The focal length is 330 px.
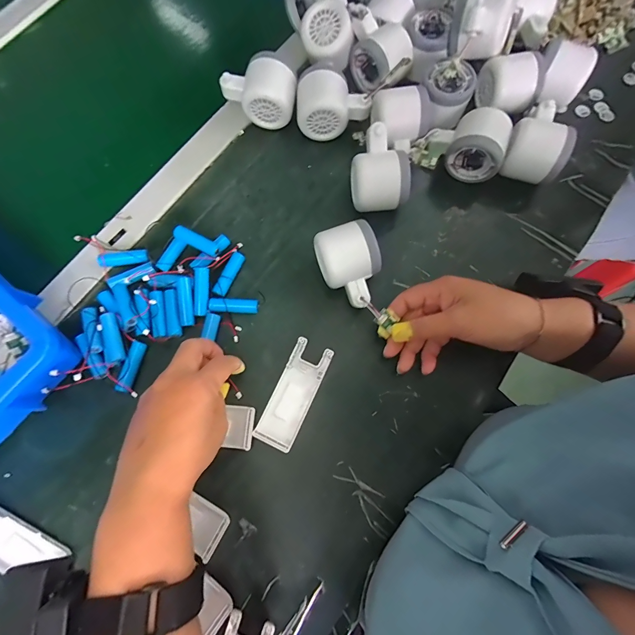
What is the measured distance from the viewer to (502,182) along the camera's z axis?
1.259 feet

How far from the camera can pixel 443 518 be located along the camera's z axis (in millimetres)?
254

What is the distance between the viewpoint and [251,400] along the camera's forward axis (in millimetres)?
332

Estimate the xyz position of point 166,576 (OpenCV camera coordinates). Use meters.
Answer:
(-0.090, 0.155, 0.198)

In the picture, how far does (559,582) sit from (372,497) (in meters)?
0.152

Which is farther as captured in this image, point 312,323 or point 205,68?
point 205,68

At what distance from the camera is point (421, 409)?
1.082ft

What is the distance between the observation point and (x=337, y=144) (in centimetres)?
39.7

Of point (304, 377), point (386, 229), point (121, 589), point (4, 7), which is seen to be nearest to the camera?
point (121, 589)

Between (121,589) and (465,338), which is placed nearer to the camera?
(121,589)

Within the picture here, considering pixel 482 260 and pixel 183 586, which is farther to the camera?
pixel 482 260

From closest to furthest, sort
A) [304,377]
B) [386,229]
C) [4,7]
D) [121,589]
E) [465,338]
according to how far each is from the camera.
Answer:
[121,589] → [465,338] → [304,377] → [386,229] → [4,7]

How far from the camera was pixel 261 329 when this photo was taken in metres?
0.353

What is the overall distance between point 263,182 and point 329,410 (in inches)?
10.80

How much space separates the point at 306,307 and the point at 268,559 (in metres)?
0.240

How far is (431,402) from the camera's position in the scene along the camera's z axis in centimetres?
33.2

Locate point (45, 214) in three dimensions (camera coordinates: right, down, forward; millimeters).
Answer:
(-418, -158, 509)

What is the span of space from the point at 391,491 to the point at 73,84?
2.287 feet

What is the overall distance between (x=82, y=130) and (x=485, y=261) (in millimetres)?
620

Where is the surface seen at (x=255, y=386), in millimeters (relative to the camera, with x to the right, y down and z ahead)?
(-64, 70, 339)

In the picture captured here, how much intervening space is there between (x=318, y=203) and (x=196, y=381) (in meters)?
0.242

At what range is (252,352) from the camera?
348mm

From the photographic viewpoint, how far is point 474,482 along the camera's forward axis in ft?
0.868
